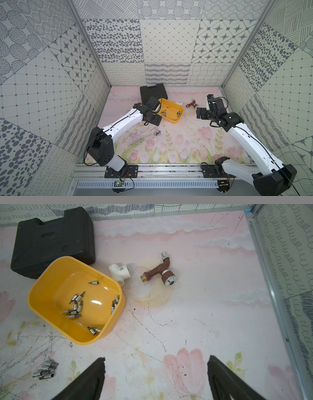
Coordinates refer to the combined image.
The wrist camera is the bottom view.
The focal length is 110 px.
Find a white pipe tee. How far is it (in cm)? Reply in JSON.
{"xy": [120, 273], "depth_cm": 32.4}
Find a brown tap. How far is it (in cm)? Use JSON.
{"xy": [160, 272], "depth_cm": 33.3}
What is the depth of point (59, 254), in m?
0.323
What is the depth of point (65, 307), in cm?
34.1
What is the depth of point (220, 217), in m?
0.400
